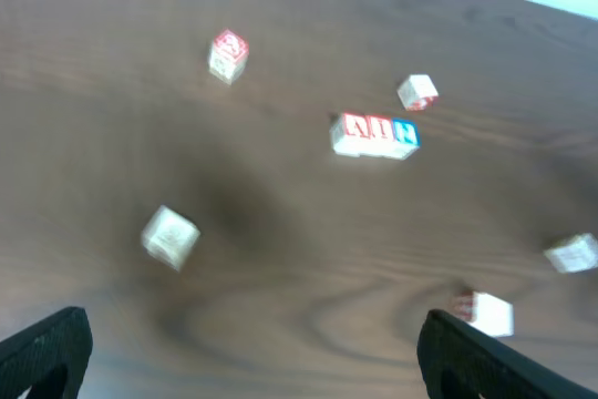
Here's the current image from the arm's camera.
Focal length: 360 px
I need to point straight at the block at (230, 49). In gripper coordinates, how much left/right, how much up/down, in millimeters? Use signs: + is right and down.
[-22, -48]
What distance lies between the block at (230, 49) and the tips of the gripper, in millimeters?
337
